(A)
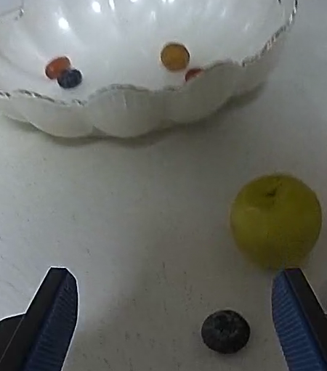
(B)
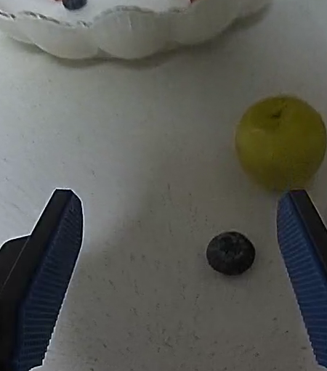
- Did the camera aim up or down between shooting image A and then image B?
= down
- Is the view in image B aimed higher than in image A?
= no
